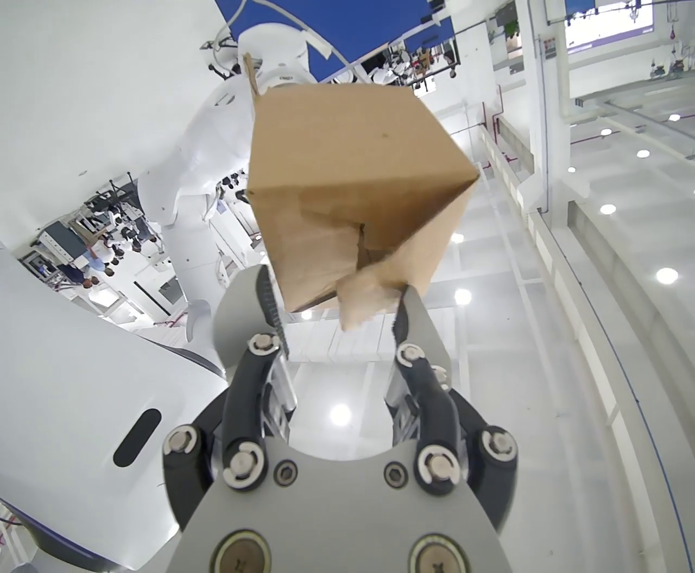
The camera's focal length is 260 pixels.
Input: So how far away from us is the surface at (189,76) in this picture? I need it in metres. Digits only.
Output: 2.552
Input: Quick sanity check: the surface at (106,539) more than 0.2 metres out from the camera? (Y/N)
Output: Y
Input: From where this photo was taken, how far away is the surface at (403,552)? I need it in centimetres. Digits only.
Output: 4.6
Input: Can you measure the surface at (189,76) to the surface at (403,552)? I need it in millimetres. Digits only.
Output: 3753
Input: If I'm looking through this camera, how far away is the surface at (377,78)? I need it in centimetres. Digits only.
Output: 160.9
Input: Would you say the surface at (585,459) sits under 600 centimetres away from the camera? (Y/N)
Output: Y
